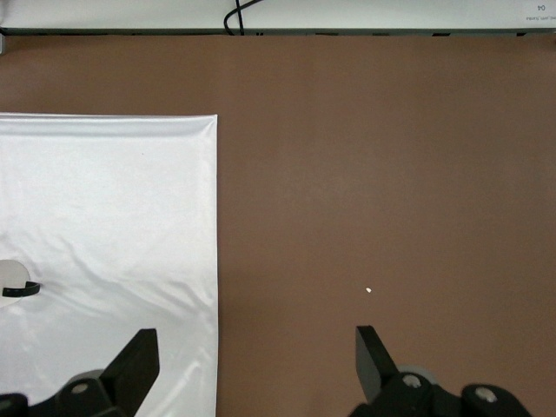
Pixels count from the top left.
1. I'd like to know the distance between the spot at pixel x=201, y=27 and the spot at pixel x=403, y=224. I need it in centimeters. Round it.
Straight line: 58 cm.
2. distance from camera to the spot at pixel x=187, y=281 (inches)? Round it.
Estimated at 26 in.
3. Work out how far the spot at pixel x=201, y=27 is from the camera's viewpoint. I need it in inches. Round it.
Close to 27 in.
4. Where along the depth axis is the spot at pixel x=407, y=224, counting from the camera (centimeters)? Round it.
68 cm from the camera.
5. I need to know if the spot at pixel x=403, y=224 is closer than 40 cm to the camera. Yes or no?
no
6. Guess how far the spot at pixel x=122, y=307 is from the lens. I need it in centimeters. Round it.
That's 66 cm.
